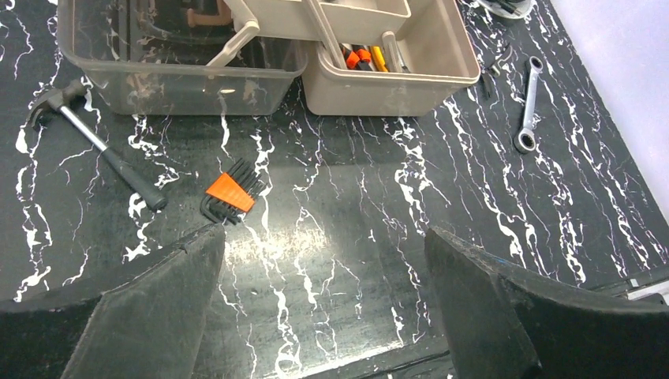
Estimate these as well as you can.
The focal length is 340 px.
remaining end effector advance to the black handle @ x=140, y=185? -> About 146 millimetres, forward only.
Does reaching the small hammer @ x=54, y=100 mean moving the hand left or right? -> Left, I think.
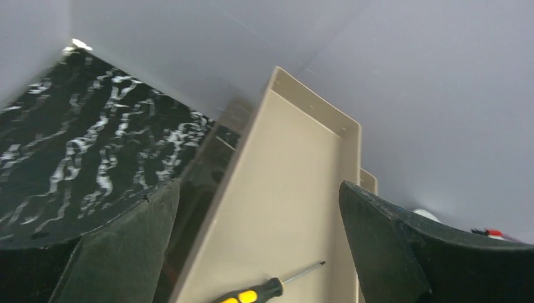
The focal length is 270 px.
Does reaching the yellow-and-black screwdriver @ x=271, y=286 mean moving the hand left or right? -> Right, I think.
